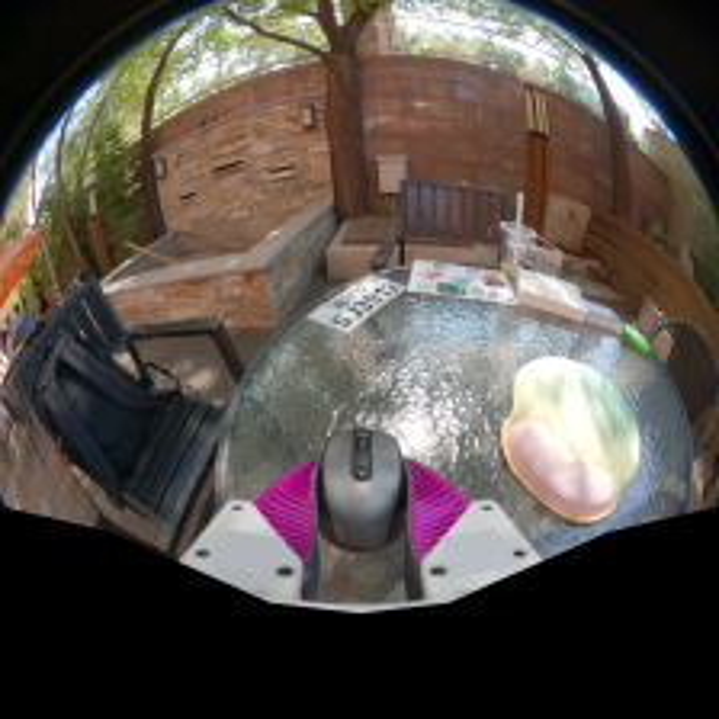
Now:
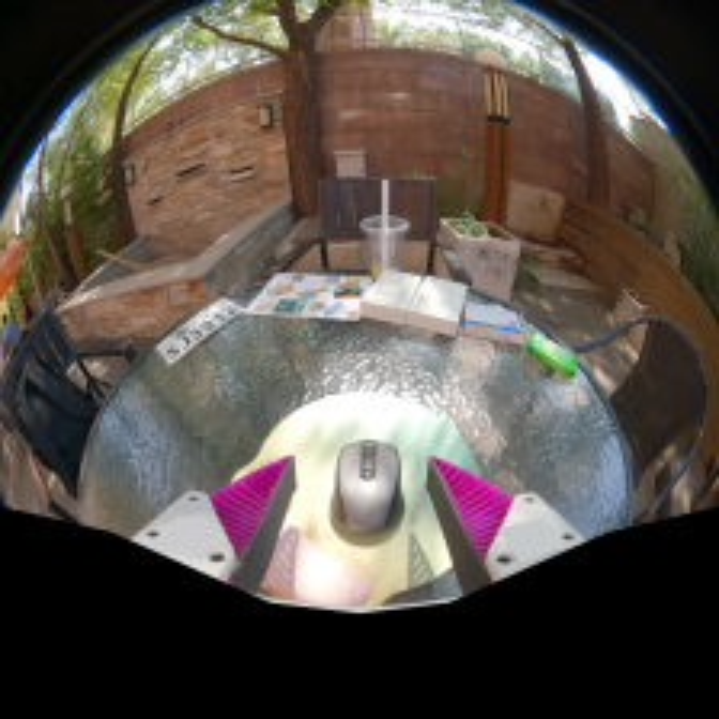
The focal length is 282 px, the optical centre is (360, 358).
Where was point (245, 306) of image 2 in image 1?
[404, 284]
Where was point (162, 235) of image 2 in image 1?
[194, 232]
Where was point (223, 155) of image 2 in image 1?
[262, 153]
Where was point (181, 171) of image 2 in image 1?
[216, 168]
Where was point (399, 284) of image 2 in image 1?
[536, 279]
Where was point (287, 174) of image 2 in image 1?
[329, 176]
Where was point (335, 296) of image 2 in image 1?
[486, 284]
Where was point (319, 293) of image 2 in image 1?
[470, 280]
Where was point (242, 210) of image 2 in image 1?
[281, 209]
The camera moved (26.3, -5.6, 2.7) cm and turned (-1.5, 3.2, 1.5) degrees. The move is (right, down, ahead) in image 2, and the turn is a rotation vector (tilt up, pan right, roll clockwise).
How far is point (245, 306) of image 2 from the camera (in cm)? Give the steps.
Match in image 1: (404, 284)
Lens distortion: too large to triangulate
Depth by eye ≈ 48.3 cm
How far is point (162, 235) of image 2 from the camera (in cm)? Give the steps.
Match in image 1: (194, 232)
Lens distortion: too large to triangulate
Depth by eye ≈ 290.6 cm
